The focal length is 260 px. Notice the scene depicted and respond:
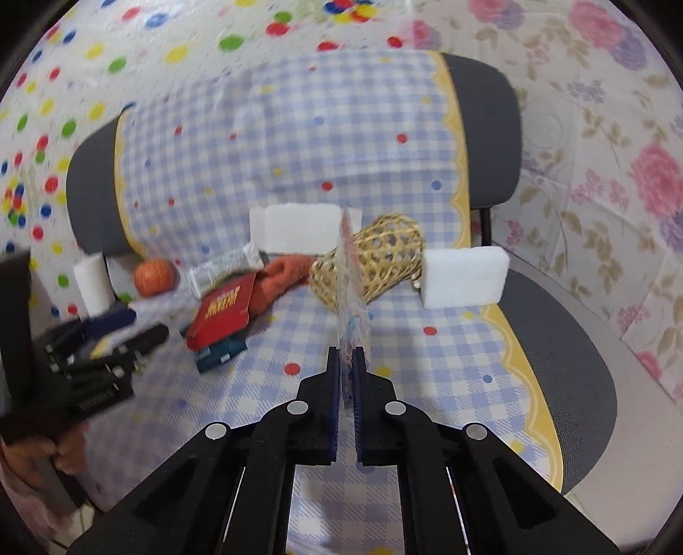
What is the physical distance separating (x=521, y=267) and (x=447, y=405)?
1.419ft

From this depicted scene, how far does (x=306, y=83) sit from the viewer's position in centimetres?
29.3

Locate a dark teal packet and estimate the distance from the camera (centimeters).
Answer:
(220, 354), 23.9 centimeters

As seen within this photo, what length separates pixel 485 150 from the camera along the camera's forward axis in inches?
12.41

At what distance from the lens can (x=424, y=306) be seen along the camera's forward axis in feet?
1.006

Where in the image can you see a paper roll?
[92, 281]

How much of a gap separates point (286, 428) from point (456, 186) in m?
0.387

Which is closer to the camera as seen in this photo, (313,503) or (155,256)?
(313,503)

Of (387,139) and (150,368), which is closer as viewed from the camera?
(150,368)

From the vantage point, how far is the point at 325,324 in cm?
28.7

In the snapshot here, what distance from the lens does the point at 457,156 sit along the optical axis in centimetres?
32.6

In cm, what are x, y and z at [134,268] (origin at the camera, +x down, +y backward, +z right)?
(-5.8, -51.9, -54.3)

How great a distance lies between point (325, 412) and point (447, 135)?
38.8 cm

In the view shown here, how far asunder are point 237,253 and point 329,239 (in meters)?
0.141

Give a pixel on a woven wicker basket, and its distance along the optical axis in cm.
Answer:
(375, 256), 28.9 cm

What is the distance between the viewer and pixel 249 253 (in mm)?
341

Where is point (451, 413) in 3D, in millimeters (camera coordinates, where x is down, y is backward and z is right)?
(102, -190, 89)

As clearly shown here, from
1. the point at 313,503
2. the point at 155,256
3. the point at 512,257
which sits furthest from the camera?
the point at 512,257

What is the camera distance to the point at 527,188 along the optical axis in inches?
15.74

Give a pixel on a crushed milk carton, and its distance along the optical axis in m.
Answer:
(225, 267), 0.315 m

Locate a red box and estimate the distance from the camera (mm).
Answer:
[225,311], 236 mm

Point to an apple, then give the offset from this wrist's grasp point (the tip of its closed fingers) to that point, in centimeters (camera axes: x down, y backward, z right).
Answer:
[154, 274], offset (-6.4, -23.4, -32.4)

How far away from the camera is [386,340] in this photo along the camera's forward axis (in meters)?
0.268
